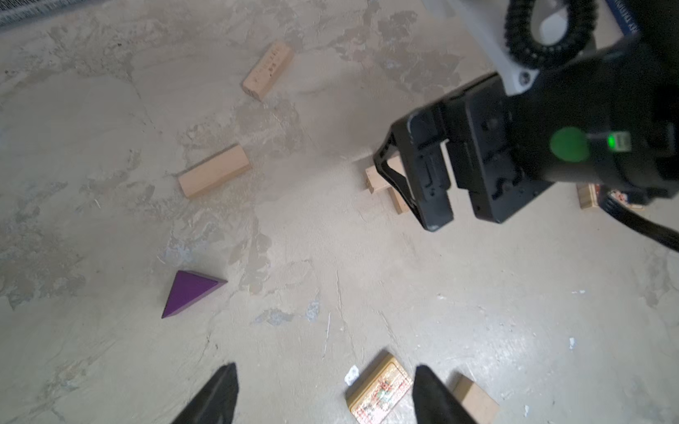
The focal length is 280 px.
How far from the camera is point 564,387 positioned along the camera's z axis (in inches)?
11.60

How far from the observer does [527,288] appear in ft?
1.023

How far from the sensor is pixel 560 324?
0.307 m

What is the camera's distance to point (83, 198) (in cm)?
29.1

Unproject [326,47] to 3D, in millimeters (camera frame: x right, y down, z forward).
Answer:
(-18, -205, 355)

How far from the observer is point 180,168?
1.006ft

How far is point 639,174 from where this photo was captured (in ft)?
0.364

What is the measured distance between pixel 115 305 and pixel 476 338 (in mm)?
366

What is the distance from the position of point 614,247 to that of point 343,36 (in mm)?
398

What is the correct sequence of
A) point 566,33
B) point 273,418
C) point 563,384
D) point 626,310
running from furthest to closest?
point 626,310
point 563,384
point 273,418
point 566,33

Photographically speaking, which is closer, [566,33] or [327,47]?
[566,33]

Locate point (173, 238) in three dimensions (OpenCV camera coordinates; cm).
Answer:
(-17.9, 2.6, 29.1)

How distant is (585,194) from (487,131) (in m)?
0.289

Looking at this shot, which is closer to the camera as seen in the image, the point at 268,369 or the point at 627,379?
the point at 268,369

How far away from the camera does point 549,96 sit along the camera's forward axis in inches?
4.99

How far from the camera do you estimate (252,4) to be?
0.360 m

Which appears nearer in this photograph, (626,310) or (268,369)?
(268,369)

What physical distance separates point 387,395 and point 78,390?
28.8 centimetres

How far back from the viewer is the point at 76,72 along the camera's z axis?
0.320 m

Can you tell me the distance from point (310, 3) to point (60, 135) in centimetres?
34.8

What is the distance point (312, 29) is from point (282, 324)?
13.61 inches

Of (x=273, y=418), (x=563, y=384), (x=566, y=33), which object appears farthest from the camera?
(x=563, y=384)

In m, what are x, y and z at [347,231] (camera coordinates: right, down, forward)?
(0.007, 0.019, 0.308)
